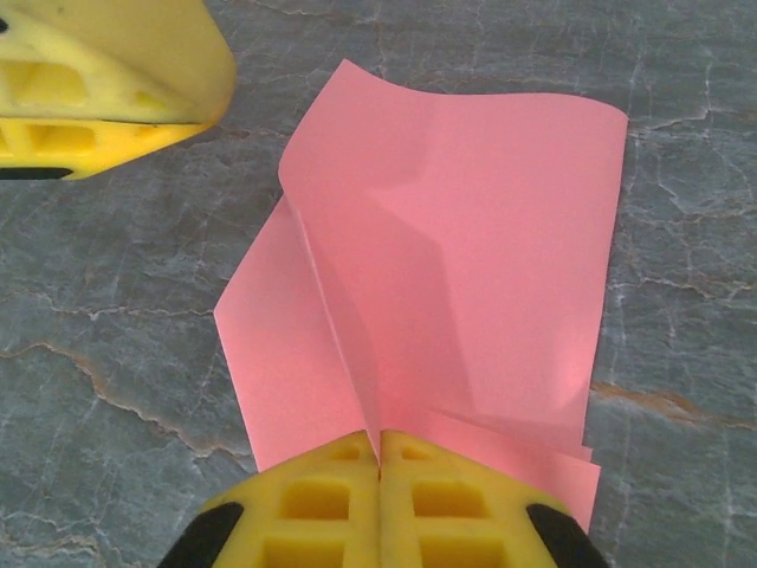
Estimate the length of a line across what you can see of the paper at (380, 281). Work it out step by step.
Physical size ≈ 10.8 cm
Endpoints: (242, 260), (600, 315)
Size in pixels = √((600 - 242)² + (315 - 260)²) = 362 px
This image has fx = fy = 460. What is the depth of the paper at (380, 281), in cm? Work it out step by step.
Distance from the camera = focal length × physical size / size in pixels = 460 × 10.8 / 362 = 13.7 cm
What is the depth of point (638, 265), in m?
0.122
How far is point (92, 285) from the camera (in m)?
0.162
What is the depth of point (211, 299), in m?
0.147
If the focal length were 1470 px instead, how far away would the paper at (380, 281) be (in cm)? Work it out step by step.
Distance from the camera = focal length × physical size / size in pixels = 1470 × 10.8 / 362 = 43.9 cm
